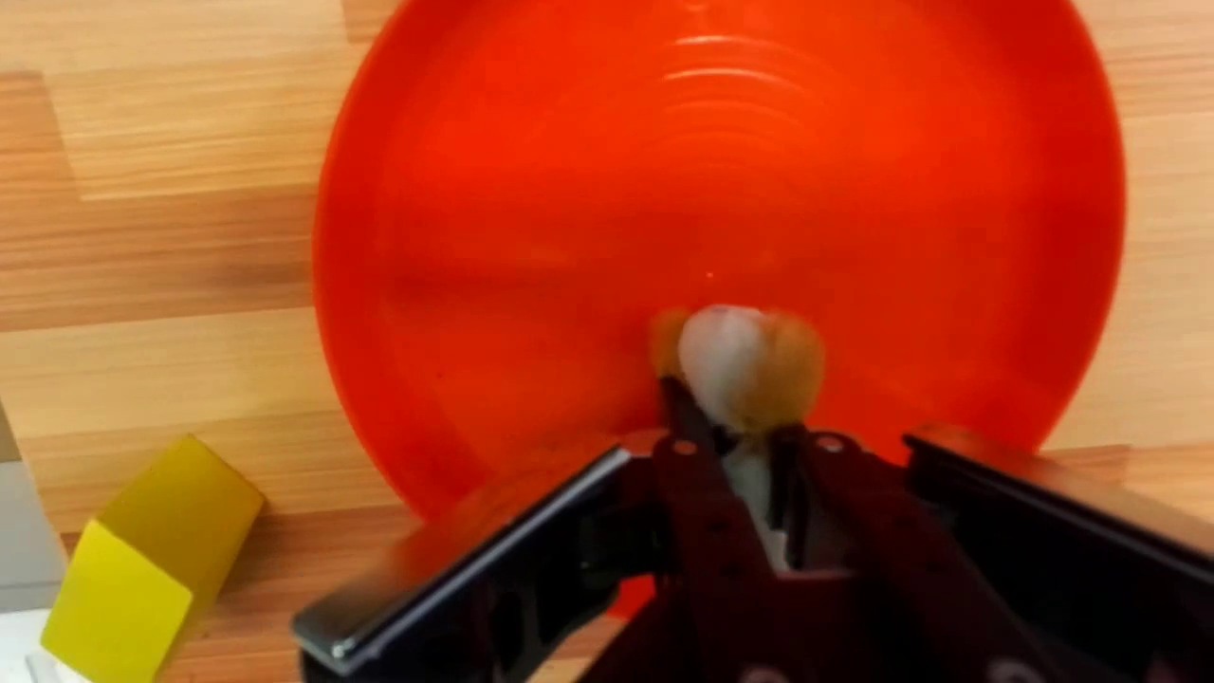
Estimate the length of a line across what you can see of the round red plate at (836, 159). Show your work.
Real span ≈ 19.5 cm
Edges: (315, 257), (1118, 257)
Span in pixels = 1118 - 315 = 803 px
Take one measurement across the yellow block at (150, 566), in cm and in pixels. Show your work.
Real span ≈ 3.6 cm
Edges: (91, 520), (205, 609)
Span in pixels = √((205 - 91)² + (609 - 520)²) = 145 px
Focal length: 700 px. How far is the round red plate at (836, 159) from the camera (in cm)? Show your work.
Distance = focal length × real span / span in pixels = 700 × 19.5 / 803 = 17.0 cm
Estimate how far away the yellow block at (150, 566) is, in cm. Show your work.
Distance = focal length × real span / span in pixels = 700 × 3.6 / 145 = 17.4 cm
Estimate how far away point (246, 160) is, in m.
0.172
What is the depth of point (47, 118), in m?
0.168
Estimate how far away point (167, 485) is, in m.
0.181
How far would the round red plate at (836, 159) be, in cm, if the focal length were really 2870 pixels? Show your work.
Distance = focal length × real span / span in pixels = 2870 × 19.5 / 803 = 69.7 cm
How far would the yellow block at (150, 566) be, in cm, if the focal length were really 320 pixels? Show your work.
Distance = focal length × real span / span in pixels = 320 × 3.6 / 145 = 7.9 cm
